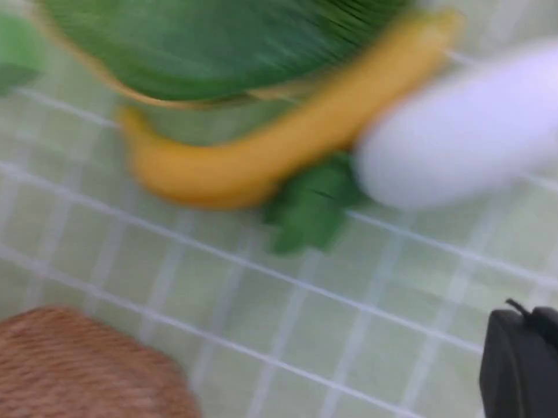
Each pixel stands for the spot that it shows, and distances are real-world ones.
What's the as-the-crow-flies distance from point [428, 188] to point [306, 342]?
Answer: around 11.8 cm
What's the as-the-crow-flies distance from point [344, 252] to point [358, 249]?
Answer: around 0.8 cm
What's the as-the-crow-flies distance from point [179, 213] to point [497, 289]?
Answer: around 18.3 cm
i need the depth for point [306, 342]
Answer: around 29.2 cm
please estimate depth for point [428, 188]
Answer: around 22.4 cm
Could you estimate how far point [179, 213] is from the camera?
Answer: around 31.5 cm
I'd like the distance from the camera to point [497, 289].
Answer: around 26.5 cm
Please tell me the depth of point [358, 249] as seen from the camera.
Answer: around 28.4 cm
